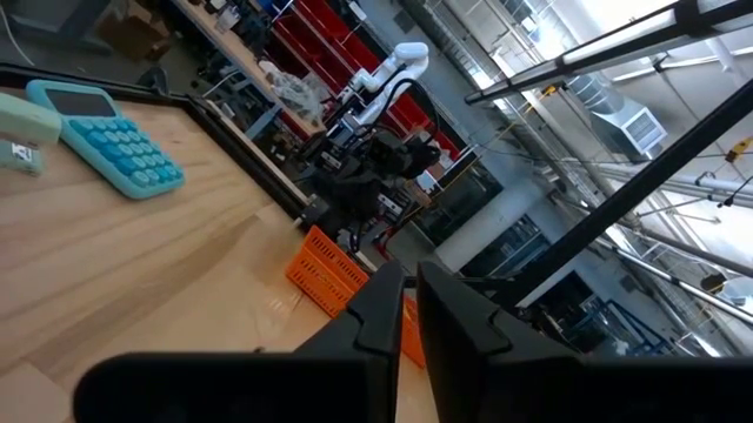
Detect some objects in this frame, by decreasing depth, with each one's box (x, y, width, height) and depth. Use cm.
1. red storage shelf: [267, 0, 192, 160]; 453.1 cm
2. cardboard box: [98, 0, 74, 61]; 302.4 cm
3. clear plastic bag: [259, 61, 65, 67]; 230.2 cm
4. wooden workbench: [172, 0, 152, 136]; 226.9 cm
5. orange plastic basket: [286, 227, 139, 141]; 56.9 cm
6. teal calculator: [26, 80, 159, 119]; 41.3 cm
7. wooden workbench: [0, 103, 435, 320]; 30.9 cm

